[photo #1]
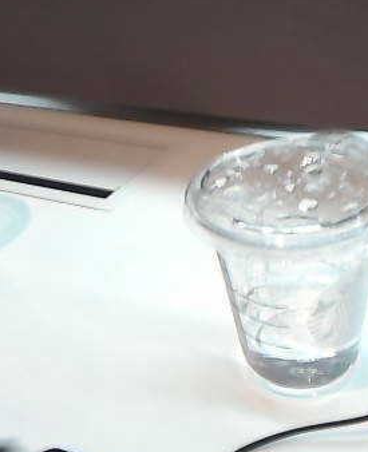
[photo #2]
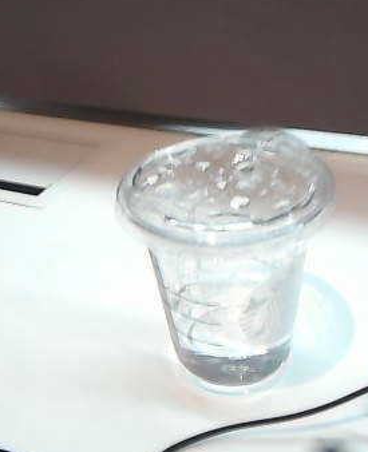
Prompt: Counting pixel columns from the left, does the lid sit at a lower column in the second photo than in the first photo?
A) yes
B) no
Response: A) yes

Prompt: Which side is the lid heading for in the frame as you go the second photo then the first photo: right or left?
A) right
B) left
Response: A) right

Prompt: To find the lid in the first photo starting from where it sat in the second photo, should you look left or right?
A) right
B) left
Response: A) right

